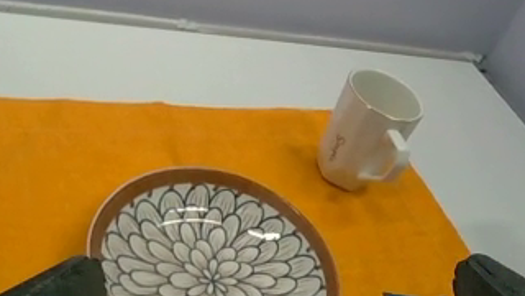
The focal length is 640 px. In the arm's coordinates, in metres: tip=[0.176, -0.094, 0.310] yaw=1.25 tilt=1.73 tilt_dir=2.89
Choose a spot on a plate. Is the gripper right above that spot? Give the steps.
Plate: at (222, 280)
Spot straight below the gripper: below the picture
Gap right in the picture: about 0.046 m
Gap up in the picture: about 0.252 m
Picture right, in the arm's axes = (cos(yaw), sin(yaw)) = (cos(1.25), sin(1.25)) = (0.315, 0.949)
Picture up, in the arm's axes = (-sin(yaw), cos(yaw)) = (-0.949, 0.315)
Move = gap right * picture right + gap up * picture up = 0.046 * (0.315, 0.949) + 0.252 * (-0.949, 0.315) = (-0.225, 0.123) m
Goal = tip + move = (0.176, -0.094) + (-0.225, 0.123) = (-0.049, 0.029) m
Length of the move = sqrt((-0.225)^2 + 0.123^2) = 0.256 m
Lined up (within 0.02 m)? 0.256 >= 0.02, so no
